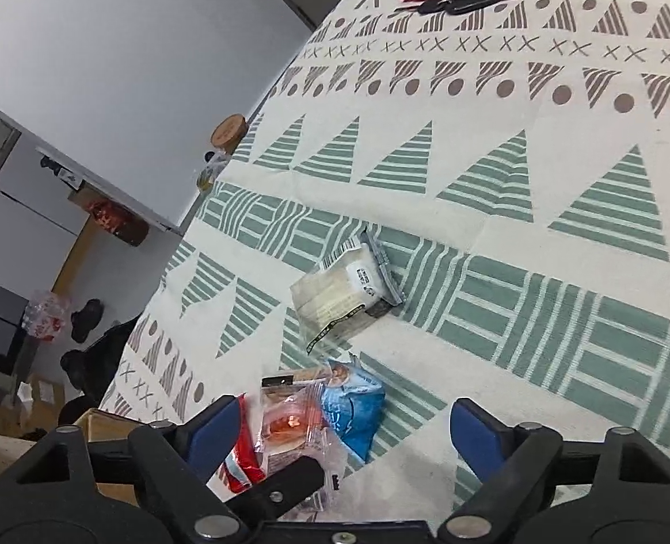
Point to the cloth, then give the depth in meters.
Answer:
(563, 198), 0.212 meters

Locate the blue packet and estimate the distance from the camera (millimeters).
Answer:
(353,410), 218 millimeters

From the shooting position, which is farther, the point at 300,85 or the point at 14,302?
the point at 14,302

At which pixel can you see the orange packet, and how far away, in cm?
(285, 421), 24.2 cm

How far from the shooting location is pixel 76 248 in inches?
83.01

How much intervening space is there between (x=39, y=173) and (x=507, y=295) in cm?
243.1

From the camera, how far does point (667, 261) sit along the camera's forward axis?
0.520 feet

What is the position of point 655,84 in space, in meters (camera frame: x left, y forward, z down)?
(-0.199, 0.194, -0.122)

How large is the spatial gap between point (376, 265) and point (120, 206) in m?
1.580

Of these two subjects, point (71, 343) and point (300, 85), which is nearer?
point (300, 85)

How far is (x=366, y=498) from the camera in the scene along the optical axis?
20.6cm

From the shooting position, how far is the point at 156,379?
39.4 centimetres

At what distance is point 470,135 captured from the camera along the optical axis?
27.5cm

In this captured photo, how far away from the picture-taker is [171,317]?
410mm

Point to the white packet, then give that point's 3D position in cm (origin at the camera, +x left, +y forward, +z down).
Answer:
(341,289), at (-0.4, 26.1, 1.1)

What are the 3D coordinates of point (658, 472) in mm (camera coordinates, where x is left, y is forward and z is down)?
(-64, 61, 39)

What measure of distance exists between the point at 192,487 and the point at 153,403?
364 millimetres

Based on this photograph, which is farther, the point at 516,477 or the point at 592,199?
the point at 592,199

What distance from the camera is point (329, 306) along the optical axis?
0.867ft

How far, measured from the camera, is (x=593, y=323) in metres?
0.174

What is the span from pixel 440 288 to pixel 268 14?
1446 millimetres
